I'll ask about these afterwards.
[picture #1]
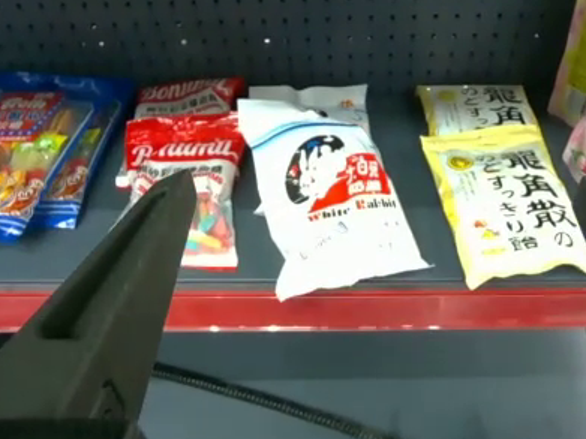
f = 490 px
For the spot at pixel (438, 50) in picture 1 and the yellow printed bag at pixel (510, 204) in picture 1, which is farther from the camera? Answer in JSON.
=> {"value": "spot at pixel (438, 50) in picture 1"}
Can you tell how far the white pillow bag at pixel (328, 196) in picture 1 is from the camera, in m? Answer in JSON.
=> {"value_m": 0.432}
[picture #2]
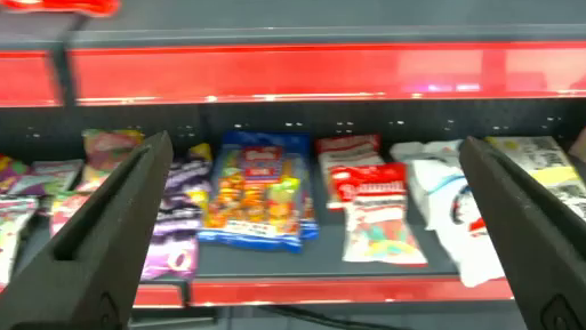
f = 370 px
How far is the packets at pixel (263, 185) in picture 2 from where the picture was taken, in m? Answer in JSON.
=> {"value_m": 0.607}
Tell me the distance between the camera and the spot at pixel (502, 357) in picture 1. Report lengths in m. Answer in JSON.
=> {"value_m": 0.737}
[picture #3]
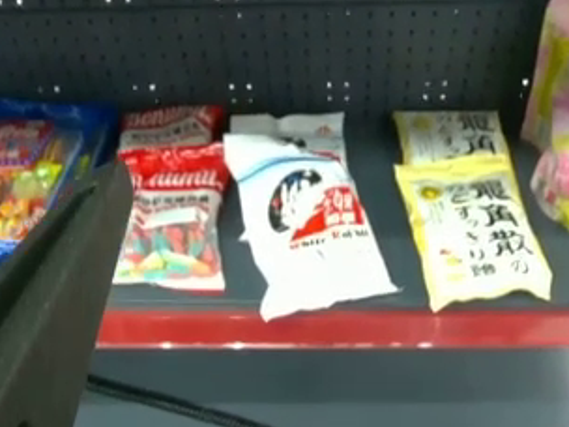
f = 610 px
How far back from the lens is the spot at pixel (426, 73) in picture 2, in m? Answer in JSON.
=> {"value_m": 0.257}
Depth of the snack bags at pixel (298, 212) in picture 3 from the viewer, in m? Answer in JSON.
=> {"value_m": 0.604}
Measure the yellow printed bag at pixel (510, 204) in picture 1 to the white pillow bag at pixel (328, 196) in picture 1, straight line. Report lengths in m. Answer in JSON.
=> {"value_m": 0.167}
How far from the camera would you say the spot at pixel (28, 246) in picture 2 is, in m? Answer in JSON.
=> {"value_m": 0.598}
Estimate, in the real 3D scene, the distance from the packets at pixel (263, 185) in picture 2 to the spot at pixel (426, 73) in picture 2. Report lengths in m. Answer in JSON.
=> {"value_m": 0.388}
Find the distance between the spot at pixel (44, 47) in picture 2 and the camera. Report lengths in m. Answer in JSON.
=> {"value_m": 0.257}
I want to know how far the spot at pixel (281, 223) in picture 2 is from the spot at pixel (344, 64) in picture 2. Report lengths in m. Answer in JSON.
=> {"value_m": 0.350}
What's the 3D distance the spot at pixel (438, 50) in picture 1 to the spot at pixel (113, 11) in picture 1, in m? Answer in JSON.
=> {"value_m": 0.353}
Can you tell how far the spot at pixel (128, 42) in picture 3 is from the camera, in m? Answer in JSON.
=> {"value_m": 0.698}
